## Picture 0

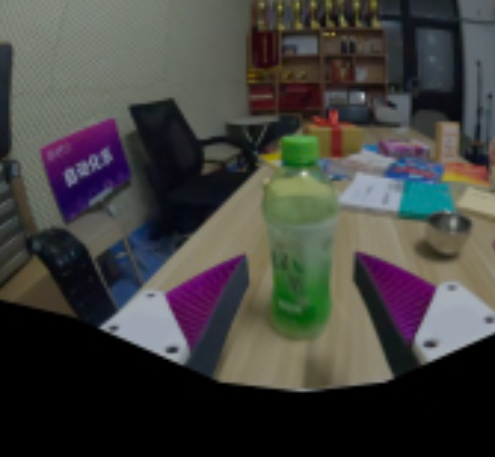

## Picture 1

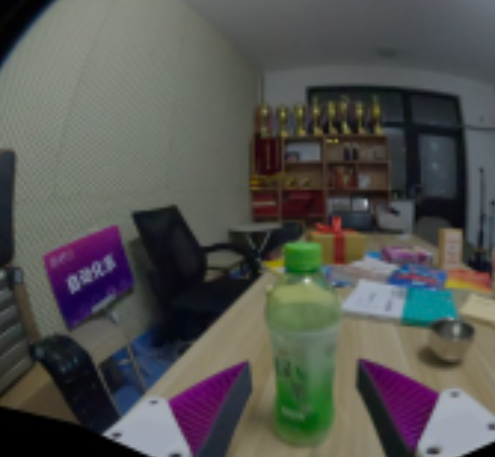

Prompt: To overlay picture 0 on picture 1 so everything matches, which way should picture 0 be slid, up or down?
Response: down

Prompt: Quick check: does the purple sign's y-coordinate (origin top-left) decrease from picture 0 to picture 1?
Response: no

